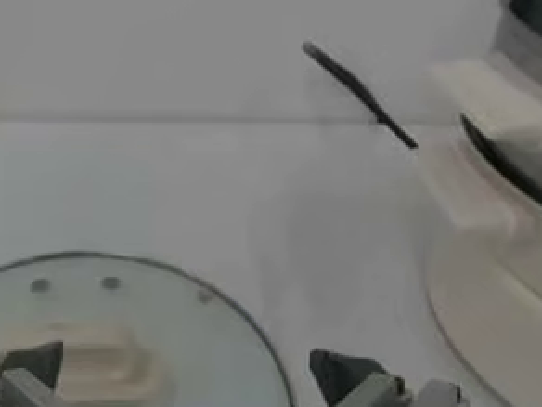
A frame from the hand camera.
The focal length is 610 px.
(1) What is the true 3D distance from point <335, 305> to point <8, 277> (cm)? Digits only.
Solution: 24.8
(2) Find the depth of point <266, 114>. (Unit: cm) Digits only.
Solution: 68.6
(3) Estimate depth: point <8, 277>. (Unit: cm) Digits only.
Solution: 43.5
(4) Quick one: depth of point <335, 305> (cm)? Digits only.
Solution: 47.5
(5) Estimate how far point <154, 131> lies from point <466, 51> in the physical scene. (Unit: cm) Digits only.
Solution: 33.6
(6) depth of point <154, 131>
(Unit: cm) Digits only.
Solution: 64.7
(7) What's the depth of point <221, 131> in this frame (cm)? Digits only.
Solution: 66.1
(8) Please report the distance between the lens and point <466, 51>. (Unit: cm) Digits only.
Solution: 68.5
